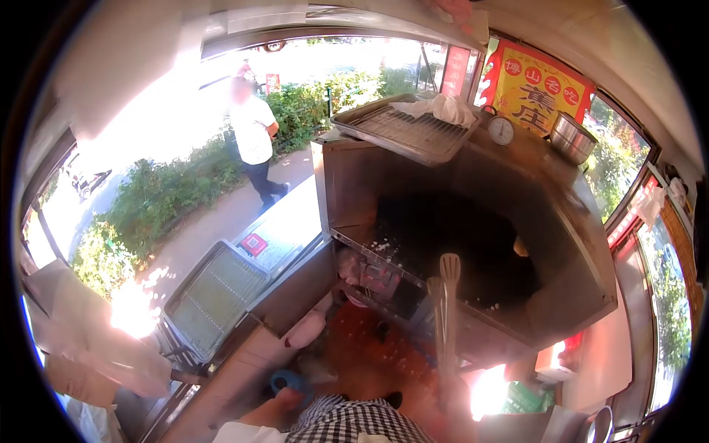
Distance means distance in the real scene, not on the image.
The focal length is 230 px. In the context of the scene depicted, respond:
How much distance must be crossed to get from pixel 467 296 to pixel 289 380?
0.93 metres

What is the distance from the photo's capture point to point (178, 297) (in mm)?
697

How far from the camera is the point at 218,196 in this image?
3014 mm

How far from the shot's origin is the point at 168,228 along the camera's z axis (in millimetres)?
2463

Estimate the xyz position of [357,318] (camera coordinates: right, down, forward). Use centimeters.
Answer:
(-4.0, 50.8, 131.0)

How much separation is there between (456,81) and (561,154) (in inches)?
37.20

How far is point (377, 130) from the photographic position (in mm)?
594

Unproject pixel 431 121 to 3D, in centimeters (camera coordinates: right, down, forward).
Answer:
(22.3, -37.5, 66.4)

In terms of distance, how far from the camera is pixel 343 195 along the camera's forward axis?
2.236ft

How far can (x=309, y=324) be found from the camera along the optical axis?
102.5 cm

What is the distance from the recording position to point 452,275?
43.0 cm

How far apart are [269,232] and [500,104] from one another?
65.83 inches

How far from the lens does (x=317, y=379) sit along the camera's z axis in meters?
1.15

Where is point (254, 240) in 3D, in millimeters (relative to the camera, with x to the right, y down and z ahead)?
(-486, 26, 932)

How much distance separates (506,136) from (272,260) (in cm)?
98.6

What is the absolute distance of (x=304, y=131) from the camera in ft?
14.42
